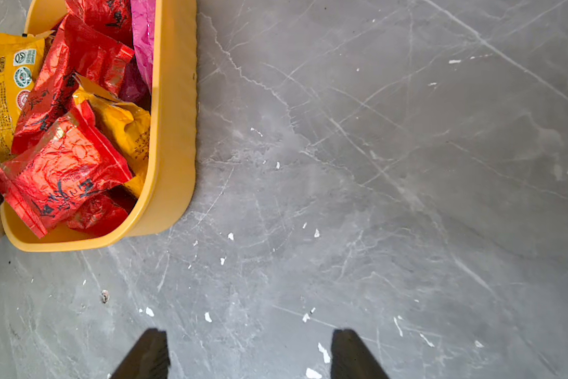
> Give the lateral move that would center the gripper on the shiny red foil tea bag at (x=84, y=51). Answer in metres.
0.115 m to the left to line up with the shiny red foil tea bag at (x=84, y=51).
> How far ahead of your fingertips is the shiny red foil tea bag at (x=84, y=51), counting only the way the gripper faces? Answer in metres.
Looks like 0.192 m.
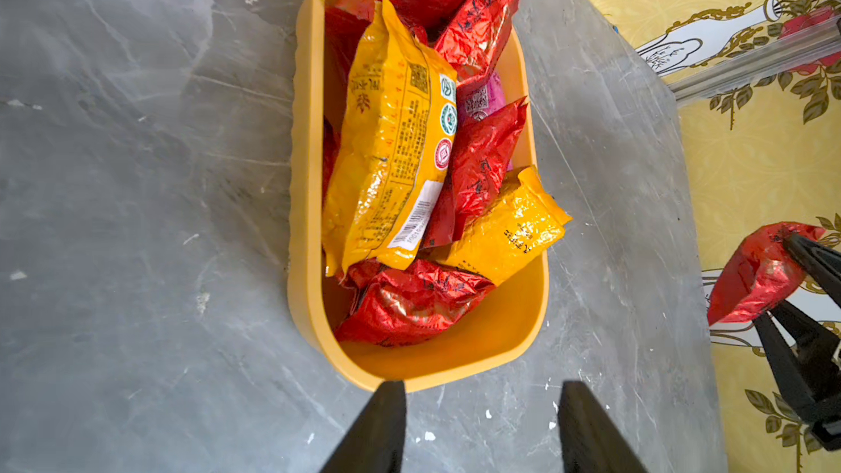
> How far ahead of your fingertips is the red tea bag at (x=471, y=41), counting only the way the gripper faces? Answer in metres.
Looks like 0.186 m.
